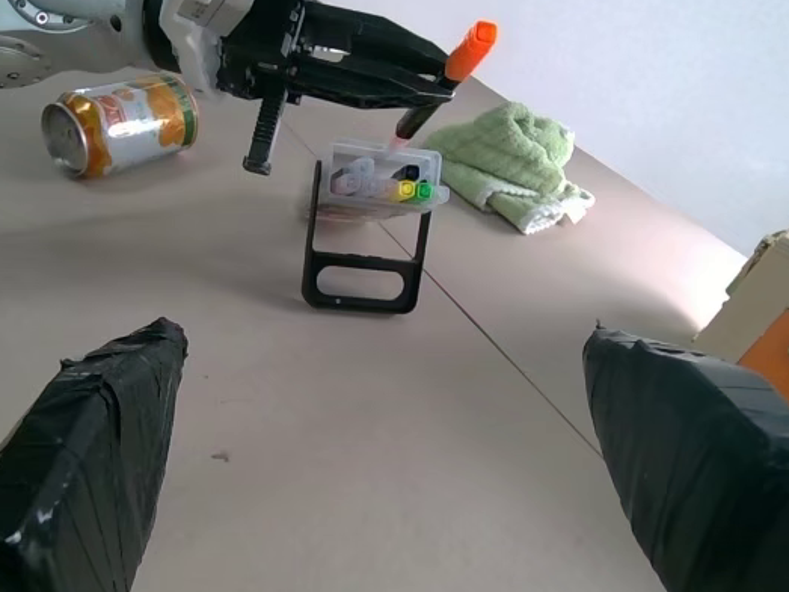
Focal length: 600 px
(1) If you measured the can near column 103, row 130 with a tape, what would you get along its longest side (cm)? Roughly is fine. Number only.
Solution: 11
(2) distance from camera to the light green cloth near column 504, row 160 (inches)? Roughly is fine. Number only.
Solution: 21
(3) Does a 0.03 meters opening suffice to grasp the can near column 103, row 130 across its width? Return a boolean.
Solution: false
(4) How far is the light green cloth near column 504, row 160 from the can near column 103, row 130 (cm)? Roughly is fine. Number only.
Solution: 33
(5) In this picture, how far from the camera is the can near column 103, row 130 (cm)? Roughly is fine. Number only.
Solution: 40
